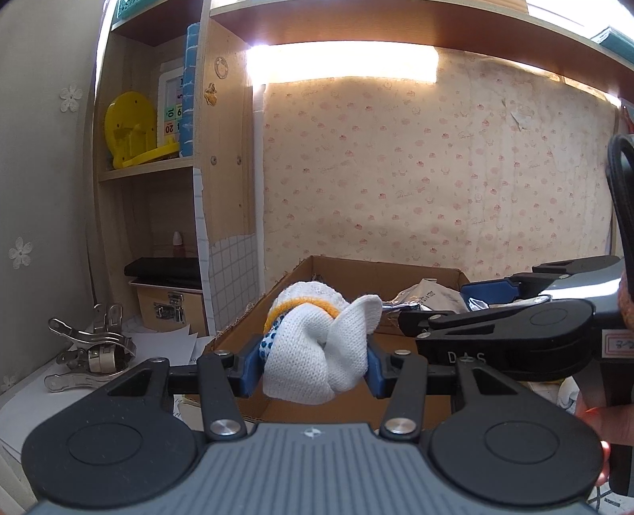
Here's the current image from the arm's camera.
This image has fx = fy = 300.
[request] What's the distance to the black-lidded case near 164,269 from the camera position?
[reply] ~38.8 centimeters
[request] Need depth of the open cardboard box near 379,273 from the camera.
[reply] ~41.5 centimeters
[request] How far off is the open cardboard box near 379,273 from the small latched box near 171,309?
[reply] ~31.0 centimeters
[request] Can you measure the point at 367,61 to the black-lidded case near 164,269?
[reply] ~41.0 centimeters
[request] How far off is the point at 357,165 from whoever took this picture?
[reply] ~38.9 centimeters
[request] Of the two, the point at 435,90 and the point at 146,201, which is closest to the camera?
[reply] the point at 435,90
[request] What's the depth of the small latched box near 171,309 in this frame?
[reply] ~40.1 centimeters
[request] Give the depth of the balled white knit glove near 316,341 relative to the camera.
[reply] ~12.4 centimeters
